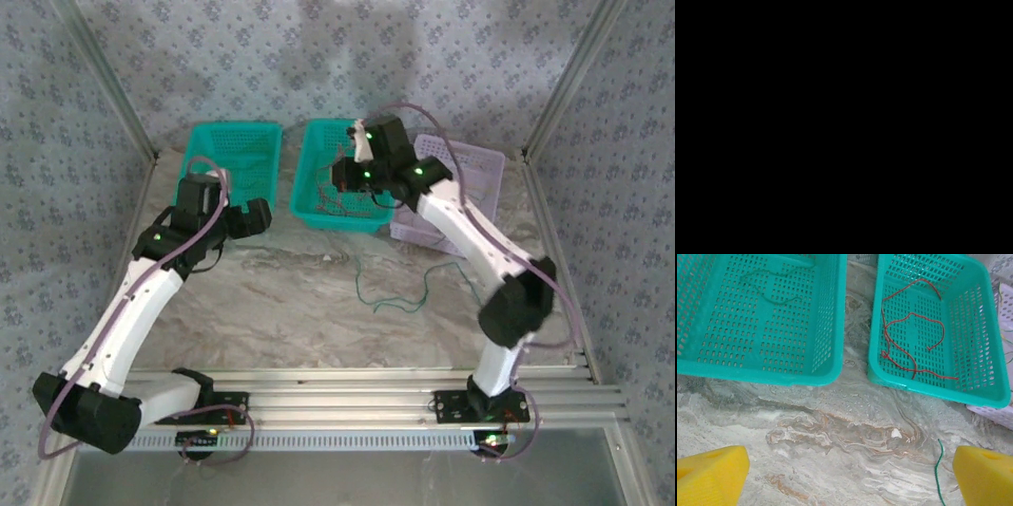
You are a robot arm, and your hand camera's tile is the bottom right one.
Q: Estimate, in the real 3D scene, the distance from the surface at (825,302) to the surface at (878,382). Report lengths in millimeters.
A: approx. 177mm
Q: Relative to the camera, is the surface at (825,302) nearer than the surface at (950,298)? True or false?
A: true
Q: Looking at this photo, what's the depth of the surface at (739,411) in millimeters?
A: approx. 321mm
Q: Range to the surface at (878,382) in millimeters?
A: approx. 381mm
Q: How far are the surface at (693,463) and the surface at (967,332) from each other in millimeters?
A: approx. 513mm
